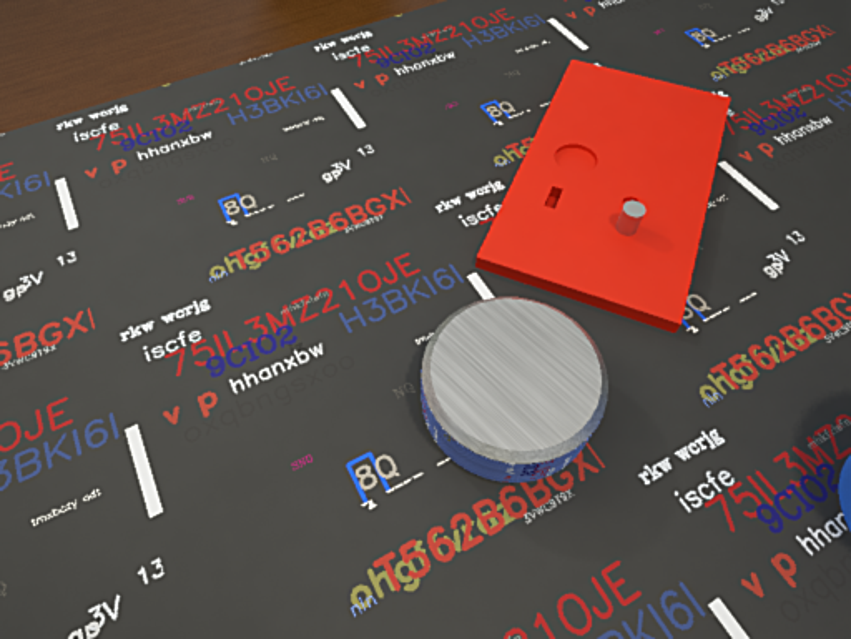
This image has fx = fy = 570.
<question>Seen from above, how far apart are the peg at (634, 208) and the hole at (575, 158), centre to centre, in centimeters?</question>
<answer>6.3 centimeters</answer>
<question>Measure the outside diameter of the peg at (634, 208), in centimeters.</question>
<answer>1.2 centimeters</answer>
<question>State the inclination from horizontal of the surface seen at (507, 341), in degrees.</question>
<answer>0°</answer>
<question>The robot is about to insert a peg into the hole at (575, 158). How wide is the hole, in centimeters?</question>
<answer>2.8 centimeters</answer>
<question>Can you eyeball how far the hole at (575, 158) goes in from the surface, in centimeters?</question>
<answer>0.3 centimeters</answer>
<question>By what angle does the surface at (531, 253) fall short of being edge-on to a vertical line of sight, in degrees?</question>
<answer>90°</answer>
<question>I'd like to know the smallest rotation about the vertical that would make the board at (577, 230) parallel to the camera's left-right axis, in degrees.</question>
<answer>67°</answer>
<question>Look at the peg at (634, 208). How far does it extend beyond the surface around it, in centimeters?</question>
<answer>1.6 centimeters</answer>
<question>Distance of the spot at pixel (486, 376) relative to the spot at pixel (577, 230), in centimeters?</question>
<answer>12.8 centimeters</answer>
